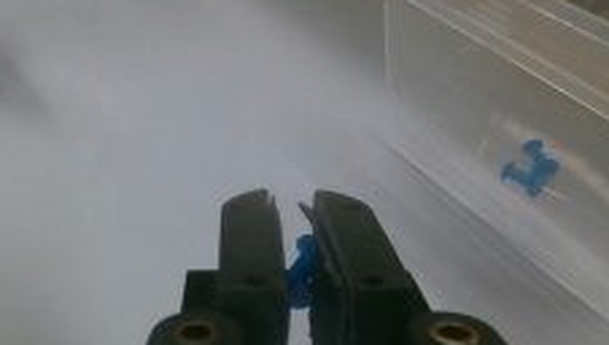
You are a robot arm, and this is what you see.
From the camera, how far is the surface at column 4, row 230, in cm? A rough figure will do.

~25 cm

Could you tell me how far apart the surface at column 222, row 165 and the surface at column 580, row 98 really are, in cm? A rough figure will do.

~16 cm

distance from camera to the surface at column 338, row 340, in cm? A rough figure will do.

~8 cm

